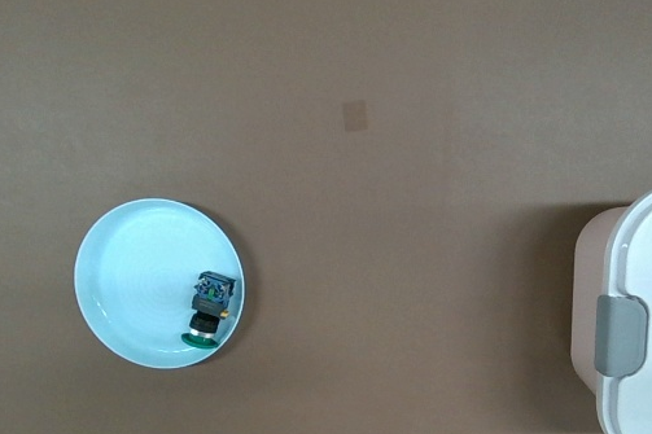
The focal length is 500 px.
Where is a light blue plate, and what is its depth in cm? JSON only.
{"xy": [141, 258], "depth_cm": 54.9}
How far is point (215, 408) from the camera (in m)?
0.579
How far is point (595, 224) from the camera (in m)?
0.478
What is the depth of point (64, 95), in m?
0.525
